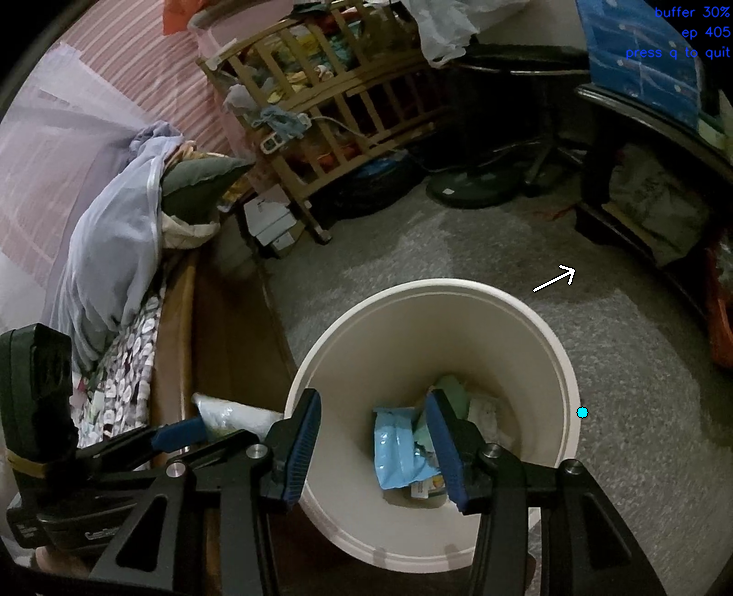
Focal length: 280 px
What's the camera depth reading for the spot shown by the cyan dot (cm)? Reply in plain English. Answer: Maybe 43.0 cm.
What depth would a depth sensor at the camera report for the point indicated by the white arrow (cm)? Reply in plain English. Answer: Close to 58.8 cm.
